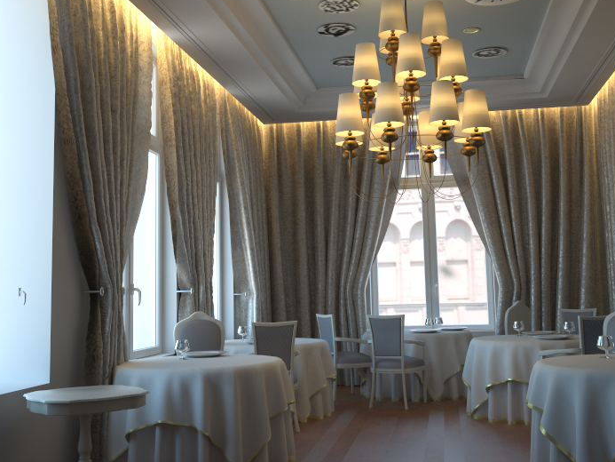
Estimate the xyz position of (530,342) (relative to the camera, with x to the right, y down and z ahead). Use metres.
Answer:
(2.32, 1.16, 8.23)

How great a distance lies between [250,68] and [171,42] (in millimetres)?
1149

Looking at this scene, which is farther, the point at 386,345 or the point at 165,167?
the point at 386,345

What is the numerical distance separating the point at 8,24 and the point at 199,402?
3342 mm

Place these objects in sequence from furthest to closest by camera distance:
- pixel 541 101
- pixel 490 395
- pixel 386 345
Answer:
1. pixel 541 101
2. pixel 386 345
3. pixel 490 395

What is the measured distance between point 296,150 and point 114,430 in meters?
6.81

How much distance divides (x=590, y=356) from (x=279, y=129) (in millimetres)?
7301

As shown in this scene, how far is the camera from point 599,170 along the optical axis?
1158 centimetres

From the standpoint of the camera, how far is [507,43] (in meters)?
9.37

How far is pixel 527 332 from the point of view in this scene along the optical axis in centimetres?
927

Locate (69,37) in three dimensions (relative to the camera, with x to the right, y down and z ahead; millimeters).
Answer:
(-1856, -1506, 6095)

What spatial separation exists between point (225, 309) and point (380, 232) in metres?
2.70

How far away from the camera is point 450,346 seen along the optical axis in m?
10.2

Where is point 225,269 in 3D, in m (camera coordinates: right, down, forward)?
(-1.15, 0.54, 11.19)

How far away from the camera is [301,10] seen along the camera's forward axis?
8124 mm

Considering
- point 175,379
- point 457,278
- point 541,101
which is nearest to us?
point 175,379

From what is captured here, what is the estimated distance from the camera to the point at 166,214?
8.87 m

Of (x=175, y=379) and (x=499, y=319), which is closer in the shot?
(x=175, y=379)

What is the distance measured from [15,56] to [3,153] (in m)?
0.78

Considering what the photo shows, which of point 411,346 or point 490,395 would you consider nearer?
point 490,395

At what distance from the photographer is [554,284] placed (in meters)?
11.7

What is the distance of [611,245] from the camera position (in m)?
10.7

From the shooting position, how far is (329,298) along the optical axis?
469 inches
